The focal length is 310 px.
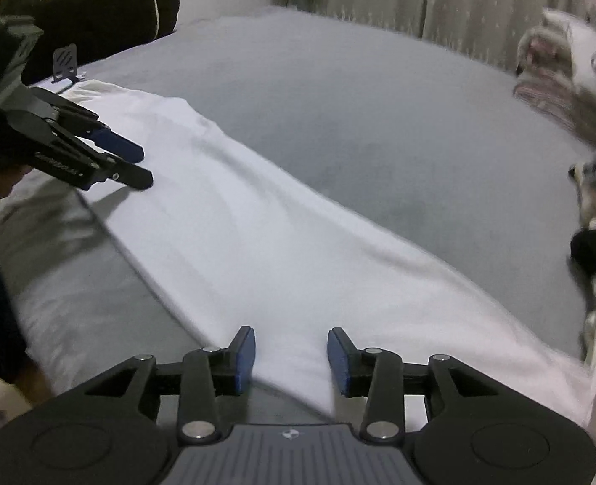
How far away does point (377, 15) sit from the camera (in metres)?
2.005

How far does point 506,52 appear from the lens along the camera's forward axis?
1578 mm

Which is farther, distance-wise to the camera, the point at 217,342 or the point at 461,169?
the point at 461,169

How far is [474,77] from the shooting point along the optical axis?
70.2 centimetres

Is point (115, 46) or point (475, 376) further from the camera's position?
point (115, 46)

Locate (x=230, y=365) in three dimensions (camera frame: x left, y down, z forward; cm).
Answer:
(2.2, 4.0, 9.6)

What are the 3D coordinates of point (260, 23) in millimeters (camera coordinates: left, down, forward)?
(138, -868, 1007)

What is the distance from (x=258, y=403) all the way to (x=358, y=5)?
2.859 metres

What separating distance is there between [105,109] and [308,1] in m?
2.772

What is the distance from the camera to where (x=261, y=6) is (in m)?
2.189

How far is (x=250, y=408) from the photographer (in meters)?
0.125

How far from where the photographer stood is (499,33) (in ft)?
4.996

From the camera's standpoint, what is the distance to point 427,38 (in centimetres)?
190.5

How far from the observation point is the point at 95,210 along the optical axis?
215mm

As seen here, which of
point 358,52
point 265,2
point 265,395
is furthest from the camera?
point 265,2

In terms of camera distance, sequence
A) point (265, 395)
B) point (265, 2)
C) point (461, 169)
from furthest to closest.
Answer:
1. point (265, 2)
2. point (461, 169)
3. point (265, 395)

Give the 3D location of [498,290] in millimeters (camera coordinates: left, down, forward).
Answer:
(-140, 31, 183)

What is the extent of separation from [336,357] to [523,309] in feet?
0.498

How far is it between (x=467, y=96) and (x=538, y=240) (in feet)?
1.429

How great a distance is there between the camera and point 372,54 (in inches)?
26.35

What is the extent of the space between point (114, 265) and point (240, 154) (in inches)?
5.66

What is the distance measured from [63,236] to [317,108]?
310 millimetres

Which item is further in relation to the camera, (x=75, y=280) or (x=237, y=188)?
(x=237, y=188)
